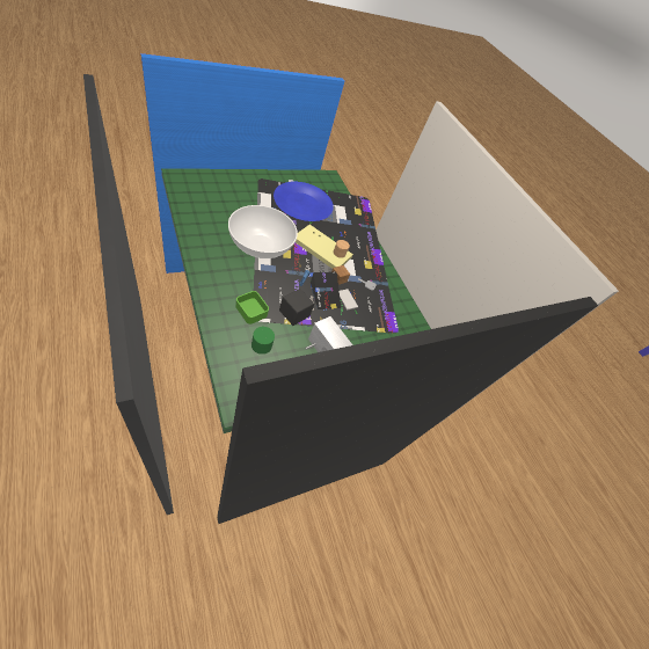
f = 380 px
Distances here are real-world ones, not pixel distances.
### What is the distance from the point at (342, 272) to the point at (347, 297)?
0.07 m.

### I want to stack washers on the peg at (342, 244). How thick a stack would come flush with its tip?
0.03 m.

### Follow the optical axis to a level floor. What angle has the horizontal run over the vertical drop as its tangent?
38 deg.

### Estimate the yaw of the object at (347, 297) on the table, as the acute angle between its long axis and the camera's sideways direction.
65 deg.

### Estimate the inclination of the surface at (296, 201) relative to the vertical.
90 deg.

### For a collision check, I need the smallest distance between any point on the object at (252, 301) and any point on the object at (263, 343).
0.04 m.

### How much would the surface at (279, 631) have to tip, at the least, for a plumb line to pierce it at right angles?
0 deg.

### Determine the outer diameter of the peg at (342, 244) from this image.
0.04 m.

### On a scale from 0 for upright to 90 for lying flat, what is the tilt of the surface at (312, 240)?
89 deg.

